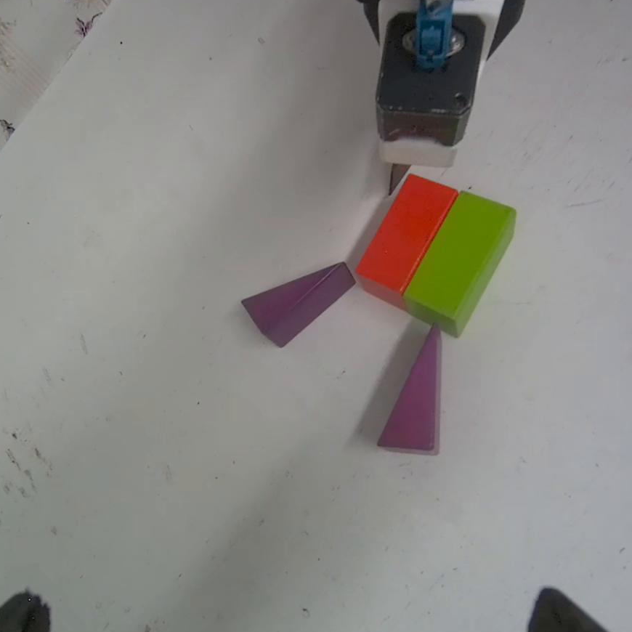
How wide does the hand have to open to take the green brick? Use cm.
The span of the green brick from edge to edge is 3.3cm.
